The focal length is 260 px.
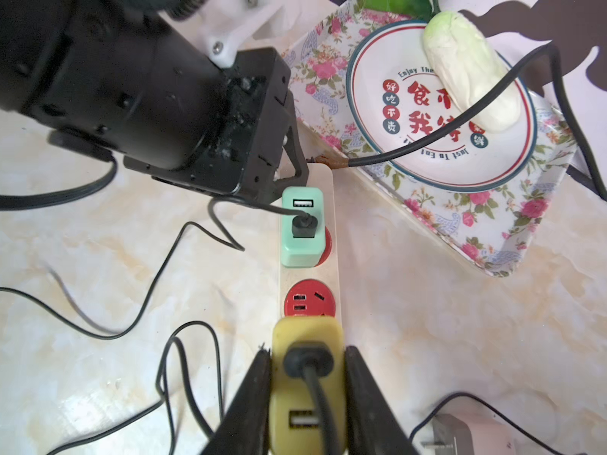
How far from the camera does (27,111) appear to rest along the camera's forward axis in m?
0.08

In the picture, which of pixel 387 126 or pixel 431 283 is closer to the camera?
pixel 431 283

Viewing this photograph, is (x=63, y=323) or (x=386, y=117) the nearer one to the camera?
(x=63, y=323)

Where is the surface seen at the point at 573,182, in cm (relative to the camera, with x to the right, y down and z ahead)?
(29.1, -4.5, 26.8)

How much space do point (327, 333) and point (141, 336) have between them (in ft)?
0.60

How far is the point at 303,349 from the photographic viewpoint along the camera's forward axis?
3.13 inches

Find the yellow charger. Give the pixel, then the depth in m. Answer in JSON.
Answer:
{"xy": [288, 393], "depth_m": 0.080}

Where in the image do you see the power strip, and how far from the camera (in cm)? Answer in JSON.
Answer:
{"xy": [332, 267], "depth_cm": 19.5}

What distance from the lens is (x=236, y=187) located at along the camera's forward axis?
11.2cm

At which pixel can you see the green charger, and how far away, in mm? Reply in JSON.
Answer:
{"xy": [300, 256], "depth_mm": 159}

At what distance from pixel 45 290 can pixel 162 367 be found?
11.0 cm

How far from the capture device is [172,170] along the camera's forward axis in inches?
5.08

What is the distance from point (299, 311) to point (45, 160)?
0.26 metres

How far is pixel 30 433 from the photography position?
18.1cm

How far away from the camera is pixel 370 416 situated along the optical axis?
64 mm

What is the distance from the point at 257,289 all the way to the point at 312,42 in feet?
0.85

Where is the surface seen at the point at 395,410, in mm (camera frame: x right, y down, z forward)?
(71, 131, 199)

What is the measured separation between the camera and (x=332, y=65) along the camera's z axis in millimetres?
287

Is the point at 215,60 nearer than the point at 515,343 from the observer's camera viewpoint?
Yes

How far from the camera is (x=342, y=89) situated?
10.95 inches
